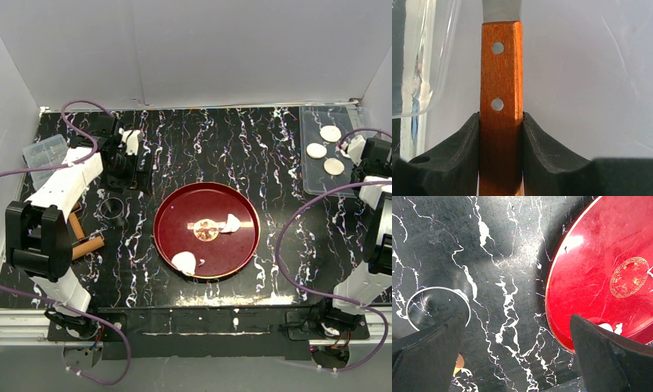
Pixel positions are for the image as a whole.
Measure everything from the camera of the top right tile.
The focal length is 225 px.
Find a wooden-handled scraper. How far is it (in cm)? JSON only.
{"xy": [501, 65], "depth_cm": 12.1}
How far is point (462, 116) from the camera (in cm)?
21.9
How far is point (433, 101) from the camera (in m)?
0.228
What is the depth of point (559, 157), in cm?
7.5
